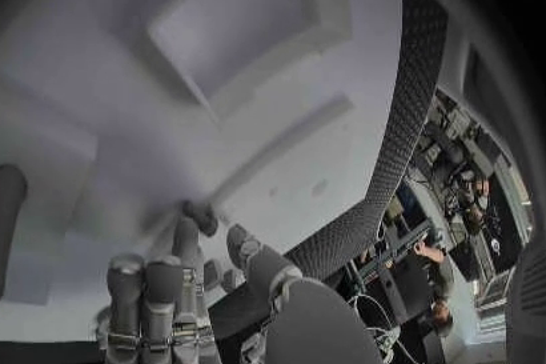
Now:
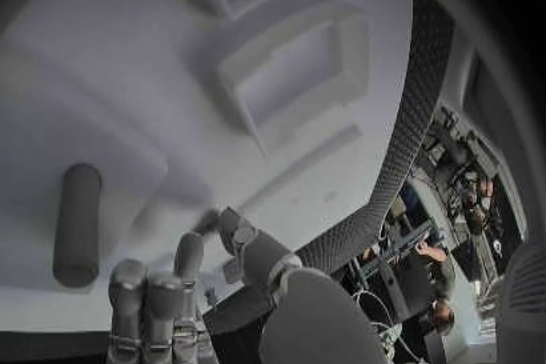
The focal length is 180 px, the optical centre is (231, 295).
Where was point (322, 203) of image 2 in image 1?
[311, 195]
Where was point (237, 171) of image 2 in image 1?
[194, 154]
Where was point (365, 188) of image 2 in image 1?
[361, 178]
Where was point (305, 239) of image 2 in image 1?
[296, 239]
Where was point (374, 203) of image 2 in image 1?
[371, 200]
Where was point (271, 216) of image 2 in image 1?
[246, 211]
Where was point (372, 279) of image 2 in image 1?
[369, 282]
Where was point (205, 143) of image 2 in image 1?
[145, 121]
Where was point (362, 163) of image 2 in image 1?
[356, 147]
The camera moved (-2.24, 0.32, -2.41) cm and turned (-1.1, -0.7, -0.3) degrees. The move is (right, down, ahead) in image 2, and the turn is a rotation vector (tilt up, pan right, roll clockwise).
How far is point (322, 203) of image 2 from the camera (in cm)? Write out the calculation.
Same point in image 1: (311, 195)
Lens distortion: too large to triangulate
Depth by eye ≈ 16.7 cm
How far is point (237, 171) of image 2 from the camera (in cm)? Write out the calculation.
Same point in image 1: (194, 154)
Lens distortion: too large to triangulate
Depth by eye ≈ 10.6 cm
